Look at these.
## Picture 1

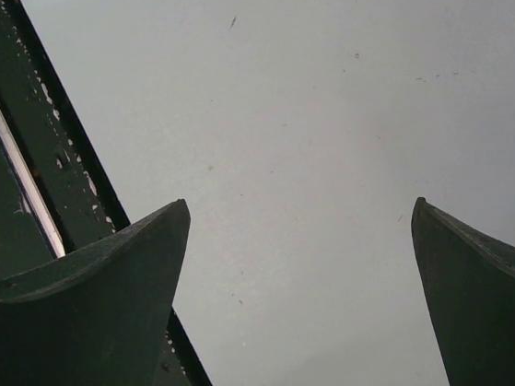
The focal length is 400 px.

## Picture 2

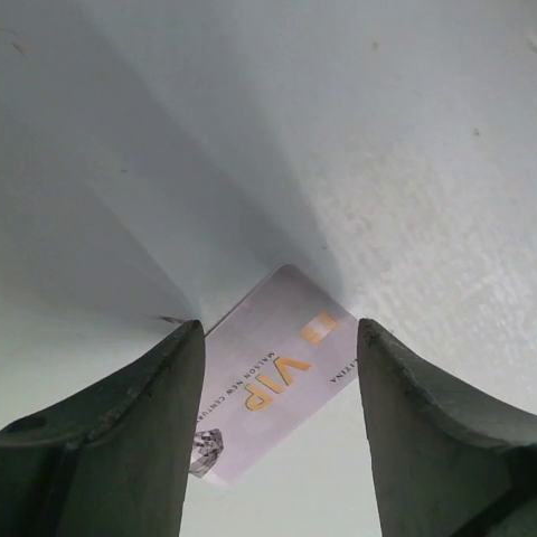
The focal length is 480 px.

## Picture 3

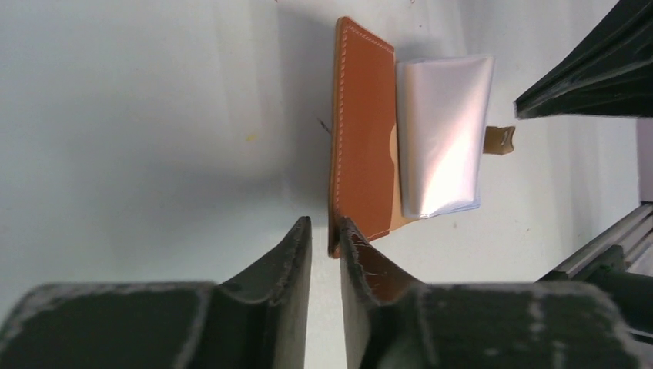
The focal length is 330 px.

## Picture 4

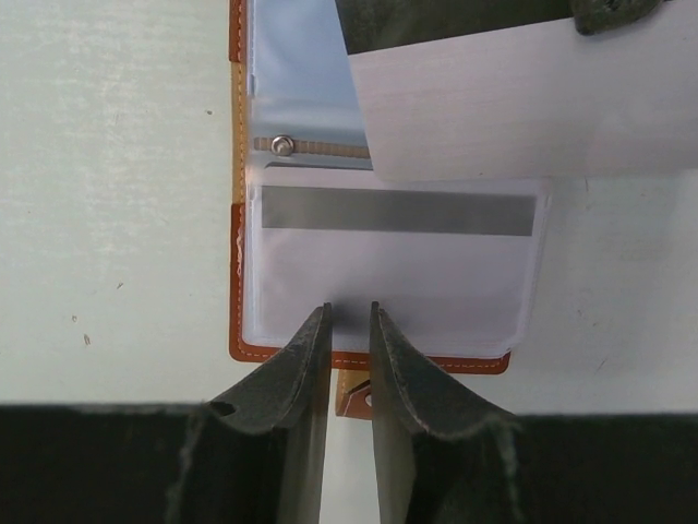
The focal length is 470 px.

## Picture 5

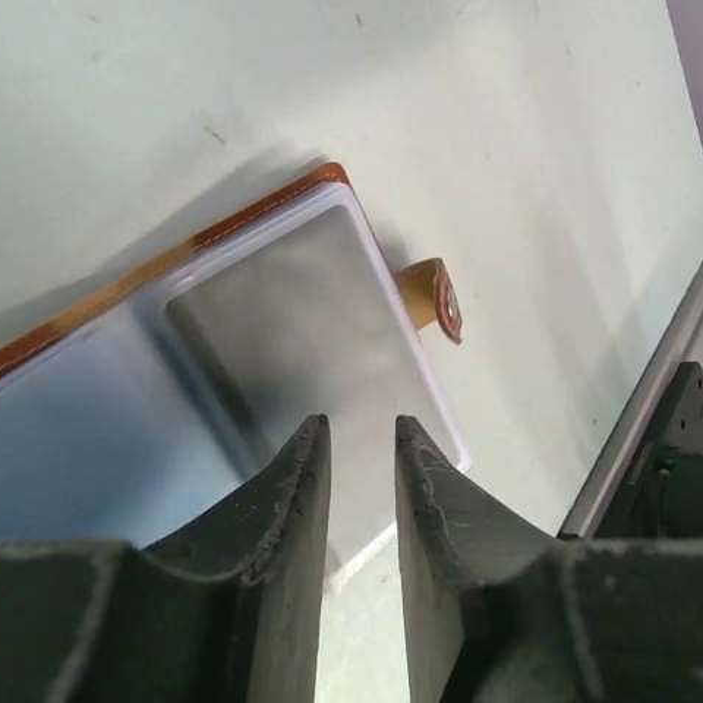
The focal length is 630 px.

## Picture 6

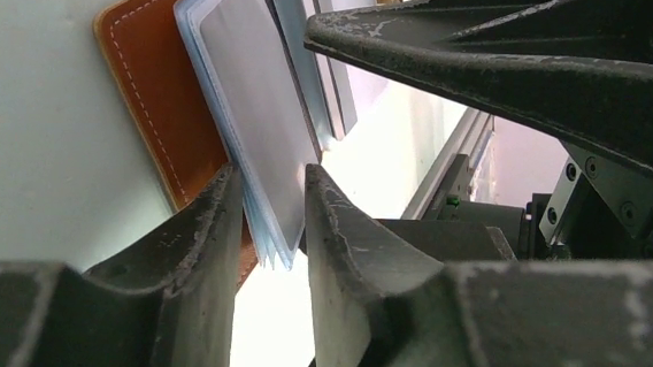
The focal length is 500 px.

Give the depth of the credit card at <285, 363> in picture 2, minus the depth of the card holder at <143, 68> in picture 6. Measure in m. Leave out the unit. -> 0.033
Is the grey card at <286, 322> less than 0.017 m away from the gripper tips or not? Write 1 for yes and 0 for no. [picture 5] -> 0
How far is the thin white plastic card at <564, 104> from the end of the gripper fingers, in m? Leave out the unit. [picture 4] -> 0.085
